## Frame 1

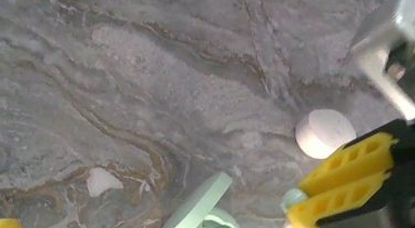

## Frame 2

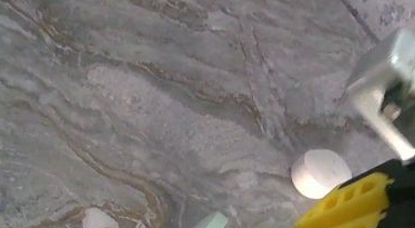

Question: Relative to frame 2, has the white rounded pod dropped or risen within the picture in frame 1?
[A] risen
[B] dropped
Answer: [A]

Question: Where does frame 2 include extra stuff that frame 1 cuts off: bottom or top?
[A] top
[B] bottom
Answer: [A]

